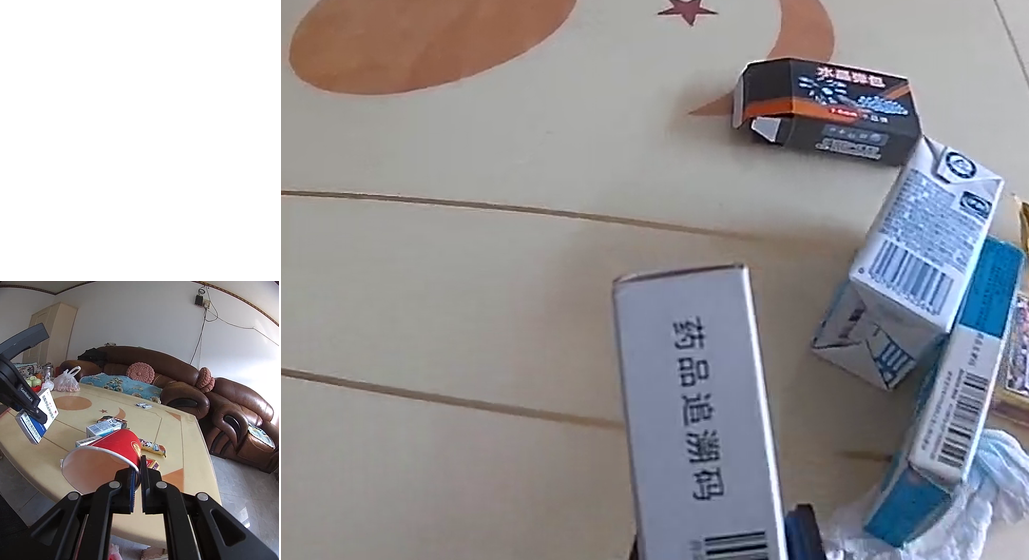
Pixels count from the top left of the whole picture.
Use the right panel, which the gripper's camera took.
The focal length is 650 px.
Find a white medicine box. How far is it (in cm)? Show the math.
Position in the image: (704, 492)
Endpoints: (642, 559), (787, 542)
Size in the image = √((787 - 642)² + (559 - 542)²) = 146 px
True size ≈ 2.0 cm
Depth = focal length × true size / size in the image = 650 × 2.0 / 146 = 8.9 cm
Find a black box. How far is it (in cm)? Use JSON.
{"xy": [825, 111], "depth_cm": 30.4}
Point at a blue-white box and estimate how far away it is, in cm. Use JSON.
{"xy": [953, 398], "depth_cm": 19.8}
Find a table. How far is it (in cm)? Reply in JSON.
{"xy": [361, 280], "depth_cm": 26.1}
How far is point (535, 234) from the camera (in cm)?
28.4
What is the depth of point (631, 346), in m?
0.089
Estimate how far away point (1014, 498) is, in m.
0.231
